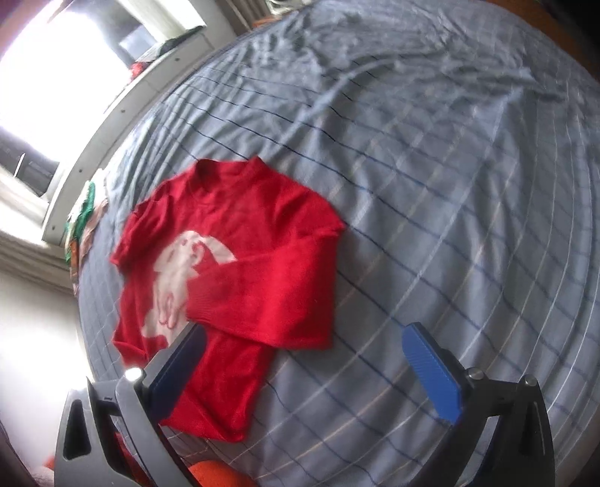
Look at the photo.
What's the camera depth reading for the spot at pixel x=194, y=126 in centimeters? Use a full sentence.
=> The camera is separated from the spot at pixel x=194, y=126 by 43.6 cm.
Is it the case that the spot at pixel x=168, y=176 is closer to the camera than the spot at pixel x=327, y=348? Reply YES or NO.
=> NO
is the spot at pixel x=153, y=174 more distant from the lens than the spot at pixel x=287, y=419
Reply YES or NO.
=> YES
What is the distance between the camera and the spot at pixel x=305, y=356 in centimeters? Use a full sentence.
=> From the lens, the spot at pixel x=305, y=356 is about 22.8 cm away.
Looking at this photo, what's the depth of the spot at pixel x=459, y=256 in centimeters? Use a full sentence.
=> Relative to the camera, the spot at pixel x=459, y=256 sits at a depth of 20.7 cm.
